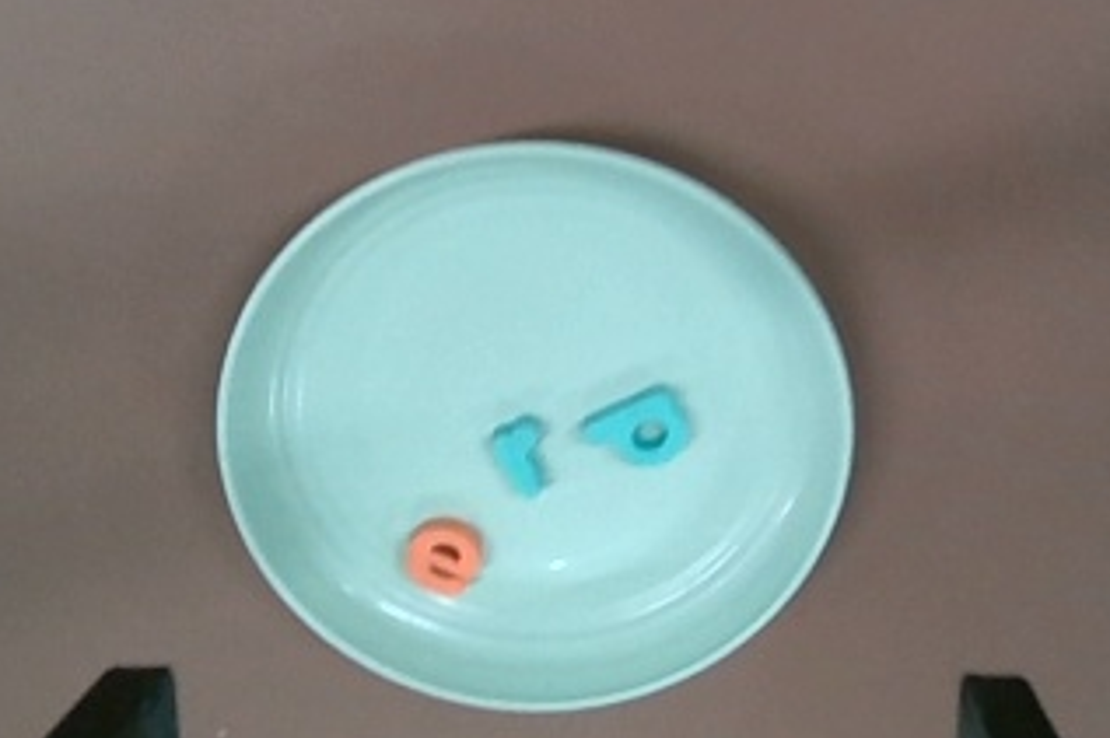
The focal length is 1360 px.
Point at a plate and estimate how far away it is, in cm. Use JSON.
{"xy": [540, 417], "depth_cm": 44.4}
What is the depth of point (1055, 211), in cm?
43.2
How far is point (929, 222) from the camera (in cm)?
43.1
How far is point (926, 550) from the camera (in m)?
0.469
